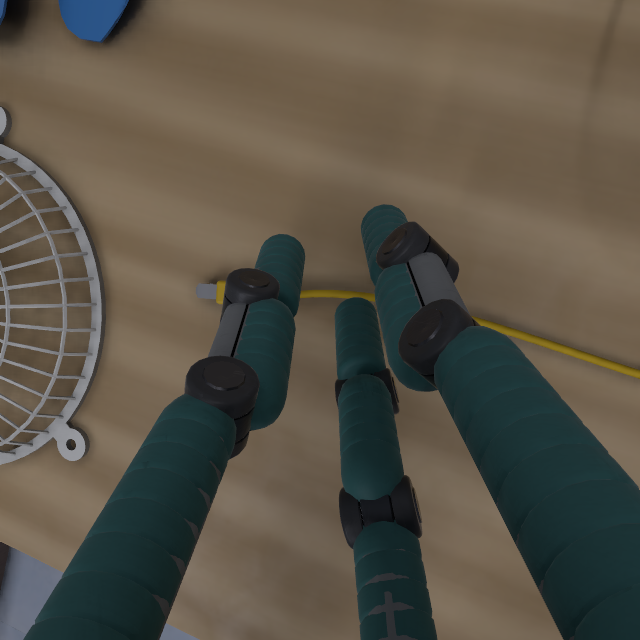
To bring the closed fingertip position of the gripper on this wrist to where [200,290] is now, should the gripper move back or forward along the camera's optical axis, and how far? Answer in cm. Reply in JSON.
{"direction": "forward", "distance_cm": 10.7}

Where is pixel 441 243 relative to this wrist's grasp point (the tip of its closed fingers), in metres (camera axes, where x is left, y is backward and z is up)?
(-0.055, -0.088, 0.027)

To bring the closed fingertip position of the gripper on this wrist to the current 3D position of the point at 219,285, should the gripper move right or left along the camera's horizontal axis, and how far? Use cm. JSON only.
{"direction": "left", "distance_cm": 6.2}

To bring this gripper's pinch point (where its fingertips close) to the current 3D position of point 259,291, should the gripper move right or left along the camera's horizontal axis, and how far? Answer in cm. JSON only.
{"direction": "left", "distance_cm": 2.3}

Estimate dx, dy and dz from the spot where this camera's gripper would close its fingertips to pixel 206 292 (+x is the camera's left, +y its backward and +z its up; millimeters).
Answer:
(70, -106, 3)

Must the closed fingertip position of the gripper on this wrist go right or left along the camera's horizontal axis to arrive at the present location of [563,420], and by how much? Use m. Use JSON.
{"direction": "right", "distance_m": 0.024}

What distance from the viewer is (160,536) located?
7.2 cm

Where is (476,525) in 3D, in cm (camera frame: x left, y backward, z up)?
(-8.2, -25.9, -10.8)

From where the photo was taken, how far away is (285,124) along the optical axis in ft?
0.886

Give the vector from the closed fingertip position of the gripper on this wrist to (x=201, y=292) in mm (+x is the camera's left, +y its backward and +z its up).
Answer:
(73, -107, 3)

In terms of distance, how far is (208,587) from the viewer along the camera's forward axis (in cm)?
30.1

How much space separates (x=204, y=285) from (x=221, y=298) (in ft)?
0.044

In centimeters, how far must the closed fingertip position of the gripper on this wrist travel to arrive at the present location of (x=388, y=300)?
5.3

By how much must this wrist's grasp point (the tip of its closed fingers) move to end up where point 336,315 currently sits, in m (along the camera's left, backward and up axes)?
(0.001, -0.016, -0.011)

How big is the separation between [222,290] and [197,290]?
0.64 inches

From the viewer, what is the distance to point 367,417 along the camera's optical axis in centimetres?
13.2

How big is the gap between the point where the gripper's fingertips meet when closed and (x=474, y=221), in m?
0.115

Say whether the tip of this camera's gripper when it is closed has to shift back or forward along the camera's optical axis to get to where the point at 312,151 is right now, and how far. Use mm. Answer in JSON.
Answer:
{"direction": "forward", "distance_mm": 101}

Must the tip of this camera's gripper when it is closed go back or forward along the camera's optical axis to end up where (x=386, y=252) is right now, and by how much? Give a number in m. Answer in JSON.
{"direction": "back", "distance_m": 0.038}
